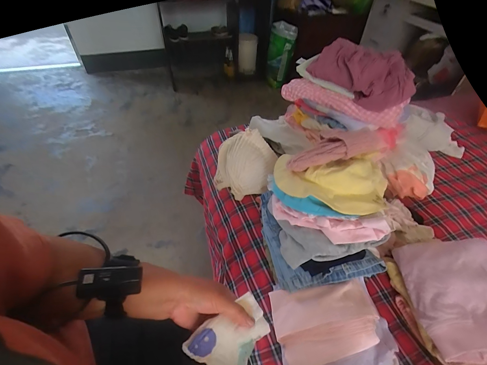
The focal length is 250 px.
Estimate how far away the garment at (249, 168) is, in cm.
63.4
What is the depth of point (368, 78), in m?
0.58
